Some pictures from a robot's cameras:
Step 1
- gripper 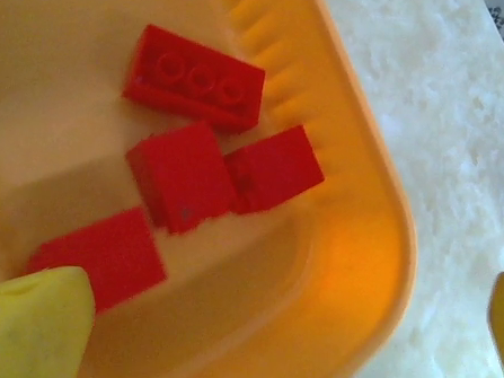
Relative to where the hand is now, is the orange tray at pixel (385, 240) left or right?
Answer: right
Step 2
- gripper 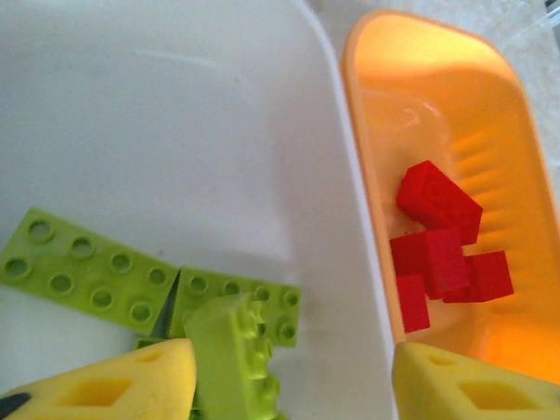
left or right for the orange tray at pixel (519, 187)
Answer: right
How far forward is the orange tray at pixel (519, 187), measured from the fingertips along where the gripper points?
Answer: 17.8 centimetres
